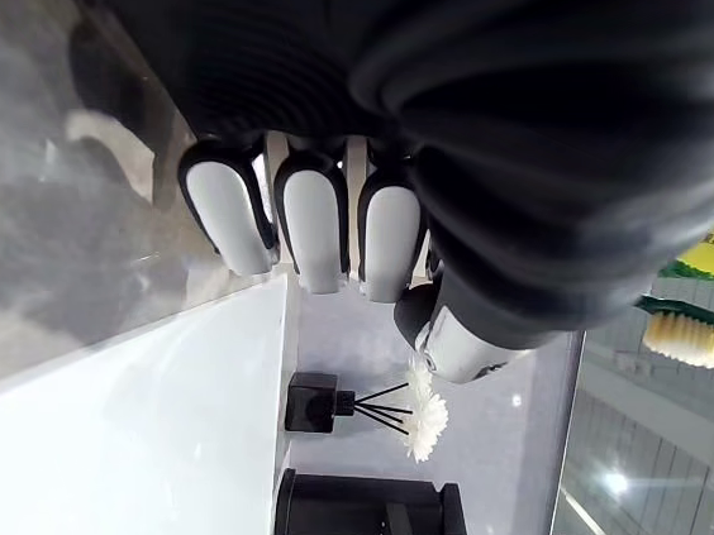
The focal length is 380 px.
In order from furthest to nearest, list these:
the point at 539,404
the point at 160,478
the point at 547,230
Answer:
the point at 539,404 > the point at 160,478 > the point at 547,230

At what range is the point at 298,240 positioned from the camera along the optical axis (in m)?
0.109

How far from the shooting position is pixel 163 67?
7.4 cm

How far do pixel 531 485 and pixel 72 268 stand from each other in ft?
2.824

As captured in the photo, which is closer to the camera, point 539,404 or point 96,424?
point 96,424

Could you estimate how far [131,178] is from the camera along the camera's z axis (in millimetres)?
113

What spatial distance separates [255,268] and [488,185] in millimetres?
80

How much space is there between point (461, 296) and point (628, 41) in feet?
0.159

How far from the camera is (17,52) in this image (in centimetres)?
7.5

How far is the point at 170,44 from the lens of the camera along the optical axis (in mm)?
69

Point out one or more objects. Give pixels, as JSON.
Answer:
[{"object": "toothbrush", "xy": [684, 332]}]

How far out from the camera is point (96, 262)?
10.6 cm

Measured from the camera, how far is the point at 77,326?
0.103 meters

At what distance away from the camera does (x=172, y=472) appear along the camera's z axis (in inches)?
4.52

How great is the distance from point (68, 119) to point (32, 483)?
86 mm

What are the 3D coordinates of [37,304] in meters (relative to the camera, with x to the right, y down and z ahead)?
(-0.071, 0.008, 0.089)

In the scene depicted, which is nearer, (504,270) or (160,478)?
(504,270)

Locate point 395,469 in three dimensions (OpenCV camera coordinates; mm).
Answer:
(74, 387, 720)
